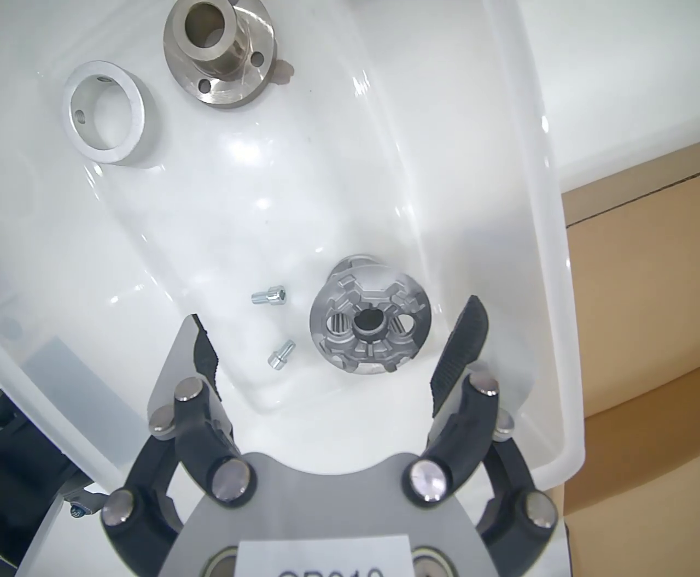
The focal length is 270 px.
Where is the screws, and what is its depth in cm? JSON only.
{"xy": [270, 296], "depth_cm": 18.1}
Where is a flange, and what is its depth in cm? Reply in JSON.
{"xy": [219, 52], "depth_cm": 11.5}
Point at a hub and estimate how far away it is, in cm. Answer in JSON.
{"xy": [371, 321], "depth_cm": 11.1}
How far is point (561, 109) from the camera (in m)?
0.14
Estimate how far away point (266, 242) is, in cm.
17.3
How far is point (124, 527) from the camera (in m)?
0.06
